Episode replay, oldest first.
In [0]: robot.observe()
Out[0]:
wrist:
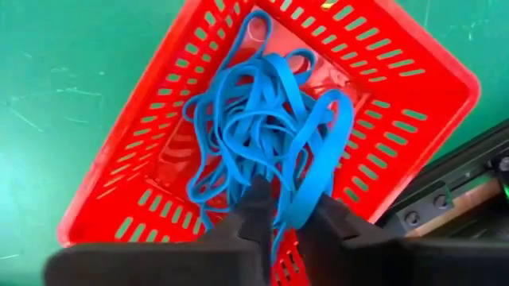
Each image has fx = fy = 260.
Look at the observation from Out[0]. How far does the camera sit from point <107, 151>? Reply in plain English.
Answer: Looks like 9.9 centimetres.
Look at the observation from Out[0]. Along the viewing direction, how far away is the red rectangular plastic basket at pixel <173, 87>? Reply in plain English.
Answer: 11.4 centimetres, roughly.
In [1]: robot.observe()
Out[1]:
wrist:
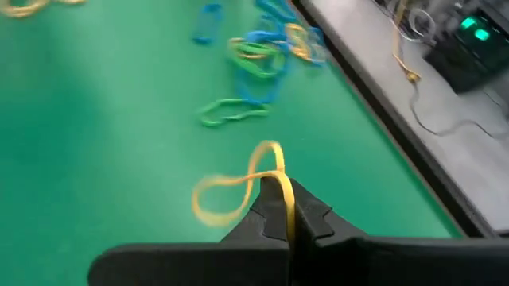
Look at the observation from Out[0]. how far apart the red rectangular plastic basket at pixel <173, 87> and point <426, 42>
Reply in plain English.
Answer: Straight line: 10.3 centimetres.
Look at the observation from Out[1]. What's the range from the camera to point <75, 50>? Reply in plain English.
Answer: Close to 25.6 centimetres.
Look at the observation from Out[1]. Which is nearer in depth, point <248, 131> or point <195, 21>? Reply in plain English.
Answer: That's point <248, 131>.
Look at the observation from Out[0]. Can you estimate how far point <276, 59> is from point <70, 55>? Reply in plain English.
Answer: Roughly 11.2 centimetres.
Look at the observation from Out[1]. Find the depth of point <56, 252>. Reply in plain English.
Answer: Maybe 17.7 centimetres.
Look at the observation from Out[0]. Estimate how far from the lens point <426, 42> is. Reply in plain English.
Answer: I'd say 9.6 centimetres.
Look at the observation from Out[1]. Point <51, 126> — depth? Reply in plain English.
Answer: The camera is 21.5 centimetres from point <51, 126>.
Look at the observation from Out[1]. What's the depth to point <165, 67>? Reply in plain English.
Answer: Around 28.2 centimetres.
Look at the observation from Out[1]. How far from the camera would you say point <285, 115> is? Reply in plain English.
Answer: Maybe 30.5 centimetres.
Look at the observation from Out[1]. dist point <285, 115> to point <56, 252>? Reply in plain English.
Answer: Somewhere around 24.1 centimetres.
